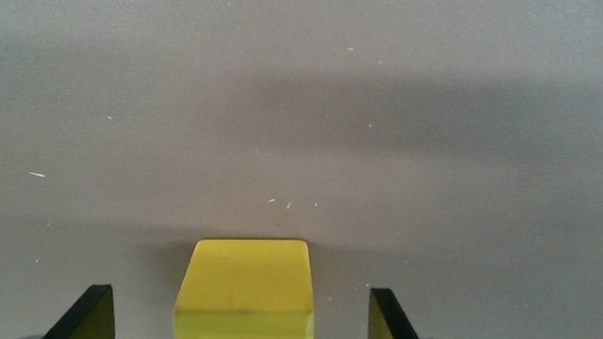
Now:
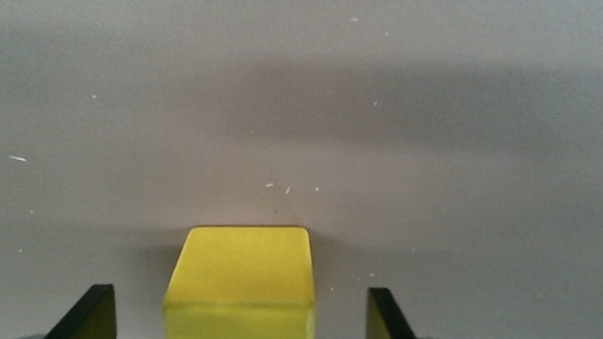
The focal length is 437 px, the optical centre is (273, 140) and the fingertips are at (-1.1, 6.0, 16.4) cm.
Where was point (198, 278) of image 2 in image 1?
[205, 288]
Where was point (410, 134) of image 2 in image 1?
[407, 148]
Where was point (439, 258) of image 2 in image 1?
[434, 266]
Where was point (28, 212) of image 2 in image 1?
[45, 224]
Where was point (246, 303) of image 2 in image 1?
[249, 311]
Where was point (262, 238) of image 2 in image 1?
[264, 250]
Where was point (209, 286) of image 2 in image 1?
[215, 295]
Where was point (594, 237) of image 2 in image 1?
[583, 244]
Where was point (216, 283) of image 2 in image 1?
[222, 292]
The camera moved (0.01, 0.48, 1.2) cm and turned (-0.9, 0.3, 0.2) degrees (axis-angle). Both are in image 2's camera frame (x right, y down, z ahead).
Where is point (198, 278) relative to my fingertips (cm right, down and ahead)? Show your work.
Match in image 1: (205, 288)
Lens distortion: small
Without the rotation = (205, 288) rotated by (0.9, -0.3, -0.2) degrees = (204, 281)
Parallax in x = 204 - 198 = 6 px, too small to triangulate
Estimated depth: about 14.8 cm
Right of the camera = (x - centre x) * depth / focal length = (198 - 273) * 14.8 / 437 = -2.5 cm
Down from the camera = (y - centre y) * depth / focal length = (278 - 140) * 14.8 / 437 = 4.7 cm
From the fingertips = (right, down, depth) - fingertips = (-2.5, 4.7, 14.8) - (-1.1, 6.0, 16.4) = (-1.4, -1.3, -1.6) cm
Is that point where the fingertips would close? maybe
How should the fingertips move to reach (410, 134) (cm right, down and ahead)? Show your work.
Match in image 1: (407, 148)
Lens distortion: small
Without the rotation = (407, 148) rotated by (0.9, -0.3, -0.2) degrees = (404, 141)
Parallax in y = 141 - 134 = 7 px, too small to triangulate
Estimated depth: about 16.9 cm
Right of the camera = (x - centre x) * depth / focal length = (410 - 273) * 16.9 / 437 = 5.3 cm
Down from the camera = (y - centre y) * depth / focal length = (134 - 140) * 16.9 / 437 = -0.2 cm
From the fingertips = (right, down, depth) - fingertips = (5.3, -0.2, 16.9) - (-1.1, 6.0, 16.4) = (6.4, -6.2, 0.5) cm
Is that point where the fingertips would close? no
